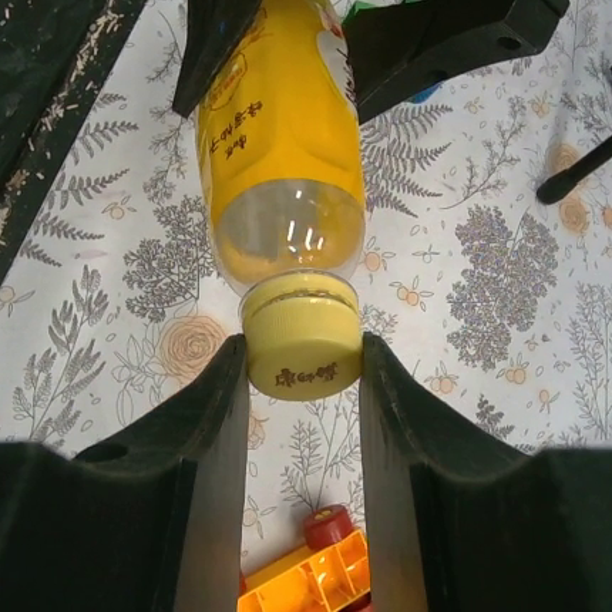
In a depth map where nearer surfaces are rendered brighter, which of the orange toy car or the bottle at column 276, row 114 would appear brighter?

the bottle

Suppose a leash fixed at the camera lets a toy go as far as the bottle at column 276, row 114 at most. Could the toy get to the orange toy car?

no

